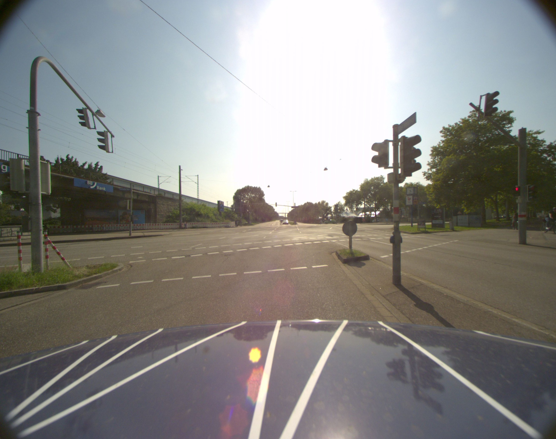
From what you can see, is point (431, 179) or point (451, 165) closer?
point (451, 165)

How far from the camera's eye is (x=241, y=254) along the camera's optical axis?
936cm

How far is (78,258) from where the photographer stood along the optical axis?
29.4 ft

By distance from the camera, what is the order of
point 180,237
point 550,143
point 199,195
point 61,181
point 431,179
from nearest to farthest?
point 180,237 < point 61,181 < point 550,143 < point 431,179 < point 199,195

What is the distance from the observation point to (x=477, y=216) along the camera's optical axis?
26.3 meters

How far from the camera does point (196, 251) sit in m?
10.5

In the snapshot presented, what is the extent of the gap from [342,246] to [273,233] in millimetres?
9488

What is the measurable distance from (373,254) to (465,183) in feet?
102

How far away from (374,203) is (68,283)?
85.8 meters

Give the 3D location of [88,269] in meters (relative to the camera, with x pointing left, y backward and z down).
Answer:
(6.19, -6.43, 1.65)

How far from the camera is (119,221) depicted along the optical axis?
32225mm

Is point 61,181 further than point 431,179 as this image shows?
No

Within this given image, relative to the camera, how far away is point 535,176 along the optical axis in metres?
26.3

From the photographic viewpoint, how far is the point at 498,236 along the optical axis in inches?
561

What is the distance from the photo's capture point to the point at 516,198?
10.6m

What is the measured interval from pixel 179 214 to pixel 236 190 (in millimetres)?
27823

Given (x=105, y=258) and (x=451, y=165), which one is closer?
(x=105, y=258)

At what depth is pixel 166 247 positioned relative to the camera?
1207cm

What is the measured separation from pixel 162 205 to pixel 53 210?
26.8 metres

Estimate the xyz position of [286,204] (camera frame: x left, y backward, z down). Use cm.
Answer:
(-237, -5574, -413)

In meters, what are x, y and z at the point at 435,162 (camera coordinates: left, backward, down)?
(-26.57, -33.21, -9.57)

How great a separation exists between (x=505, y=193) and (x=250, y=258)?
155ft

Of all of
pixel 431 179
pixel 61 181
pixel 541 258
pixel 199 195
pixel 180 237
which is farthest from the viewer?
pixel 199 195
